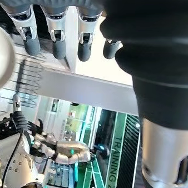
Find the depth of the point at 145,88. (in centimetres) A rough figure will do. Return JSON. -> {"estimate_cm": 7}
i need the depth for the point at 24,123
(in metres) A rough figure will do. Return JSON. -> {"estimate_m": 0.41}
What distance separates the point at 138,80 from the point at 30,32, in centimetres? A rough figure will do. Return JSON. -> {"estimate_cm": 11}
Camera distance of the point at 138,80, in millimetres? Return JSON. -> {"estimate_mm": 73}
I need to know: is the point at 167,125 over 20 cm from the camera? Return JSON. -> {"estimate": false}
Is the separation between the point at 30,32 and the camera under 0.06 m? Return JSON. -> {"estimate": false}
